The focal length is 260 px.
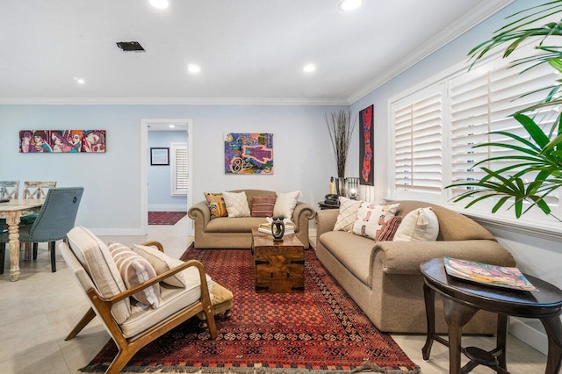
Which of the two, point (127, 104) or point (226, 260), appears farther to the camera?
point (127, 104)

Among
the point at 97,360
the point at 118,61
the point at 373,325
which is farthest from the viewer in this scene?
the point at 118,61

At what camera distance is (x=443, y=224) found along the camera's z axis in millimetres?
2215

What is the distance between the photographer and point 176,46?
9.25 feet

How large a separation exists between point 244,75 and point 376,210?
8.21 feet

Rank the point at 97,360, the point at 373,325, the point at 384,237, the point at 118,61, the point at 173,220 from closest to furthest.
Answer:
1. the point at 97,360
2. the point at 373,325
3. the point at 384,237
4. the point at 118,61
5. the point at 173,220

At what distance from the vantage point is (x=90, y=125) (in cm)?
481

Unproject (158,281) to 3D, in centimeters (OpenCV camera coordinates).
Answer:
(-69, 53, 148)

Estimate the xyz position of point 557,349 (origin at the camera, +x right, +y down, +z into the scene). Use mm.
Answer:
(1238, 730, 1174)

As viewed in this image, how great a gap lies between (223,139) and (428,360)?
4.20 meters

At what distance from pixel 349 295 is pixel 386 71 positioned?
2.83 meters

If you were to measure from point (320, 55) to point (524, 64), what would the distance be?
1.85m

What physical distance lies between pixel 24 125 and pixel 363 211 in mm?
6097

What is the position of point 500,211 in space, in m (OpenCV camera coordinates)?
(1.68, 0.18, 2.00)

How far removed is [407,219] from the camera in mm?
2199

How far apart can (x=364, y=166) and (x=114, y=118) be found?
454cm

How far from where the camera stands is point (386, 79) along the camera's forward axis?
138 inches

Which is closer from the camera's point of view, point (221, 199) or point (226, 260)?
point (226, 260)

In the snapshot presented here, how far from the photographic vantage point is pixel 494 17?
2.06 m

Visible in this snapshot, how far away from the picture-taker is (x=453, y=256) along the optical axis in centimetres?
174

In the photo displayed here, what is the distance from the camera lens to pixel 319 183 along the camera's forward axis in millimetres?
4906

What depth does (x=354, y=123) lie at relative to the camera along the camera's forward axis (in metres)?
4.59
